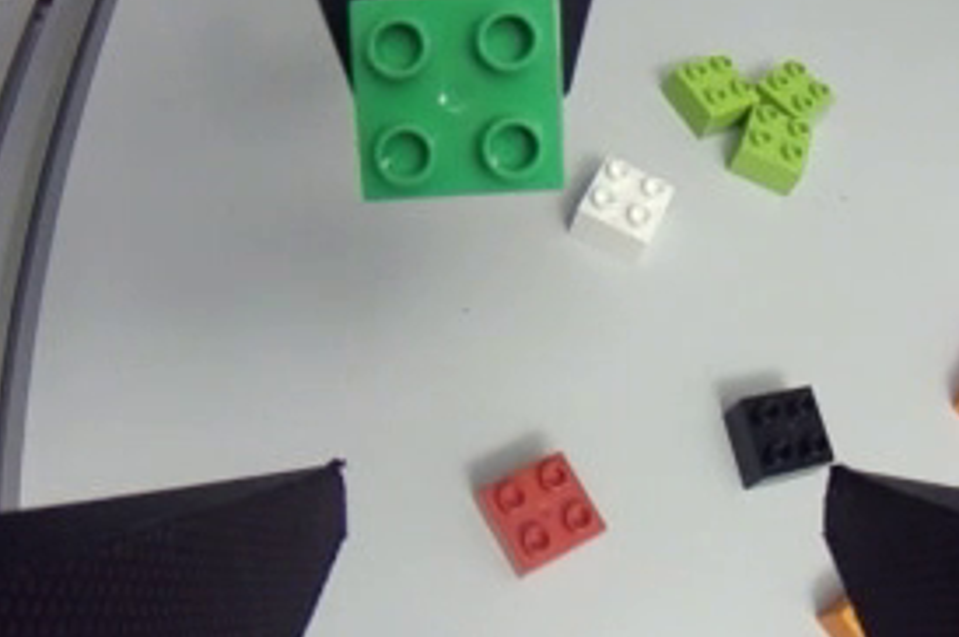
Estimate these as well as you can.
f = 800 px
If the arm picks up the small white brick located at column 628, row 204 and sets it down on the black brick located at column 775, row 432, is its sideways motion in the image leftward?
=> No
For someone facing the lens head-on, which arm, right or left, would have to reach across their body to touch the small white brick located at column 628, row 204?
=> Right
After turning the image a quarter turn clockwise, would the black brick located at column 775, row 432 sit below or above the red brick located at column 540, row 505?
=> Below
